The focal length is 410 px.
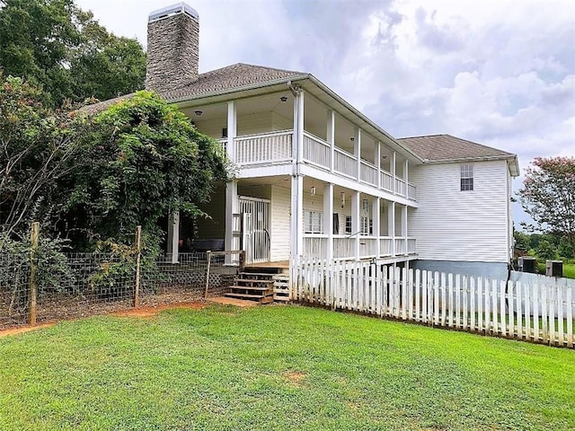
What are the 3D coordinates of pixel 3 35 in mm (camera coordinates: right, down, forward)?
(-15647, -9913, 22797)

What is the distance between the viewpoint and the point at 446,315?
9133mm

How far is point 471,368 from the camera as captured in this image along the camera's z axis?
17.4 feet

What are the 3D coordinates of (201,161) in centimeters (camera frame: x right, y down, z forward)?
(-232, -147, 1118)

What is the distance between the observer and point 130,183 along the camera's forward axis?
970cm

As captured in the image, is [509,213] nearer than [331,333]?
No

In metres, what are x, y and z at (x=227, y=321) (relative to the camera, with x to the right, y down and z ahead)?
(-1.12, 1.98, 7.75)

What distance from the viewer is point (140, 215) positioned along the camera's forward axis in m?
10.2

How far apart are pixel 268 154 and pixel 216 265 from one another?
139 inches

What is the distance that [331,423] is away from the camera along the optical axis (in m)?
3.58

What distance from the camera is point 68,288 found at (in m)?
7.97

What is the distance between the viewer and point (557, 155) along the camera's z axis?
1015 inches

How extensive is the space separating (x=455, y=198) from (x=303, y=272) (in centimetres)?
1453

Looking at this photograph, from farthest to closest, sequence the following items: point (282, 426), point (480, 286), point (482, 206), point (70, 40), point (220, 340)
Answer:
point (70, 40) → point (482, 206) → point (480, 286) → point (220, 340) → point (282, 426)

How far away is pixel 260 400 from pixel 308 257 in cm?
729

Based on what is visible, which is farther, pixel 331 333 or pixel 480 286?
pixel 480 286

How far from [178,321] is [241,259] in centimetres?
434

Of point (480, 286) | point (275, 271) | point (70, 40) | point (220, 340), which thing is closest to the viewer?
point (220, 340)

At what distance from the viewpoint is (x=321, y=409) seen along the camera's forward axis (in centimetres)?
387

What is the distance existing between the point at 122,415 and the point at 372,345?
3.82 meters

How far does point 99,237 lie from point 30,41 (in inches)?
846

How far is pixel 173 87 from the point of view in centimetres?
1577

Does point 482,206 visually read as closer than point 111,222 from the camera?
No
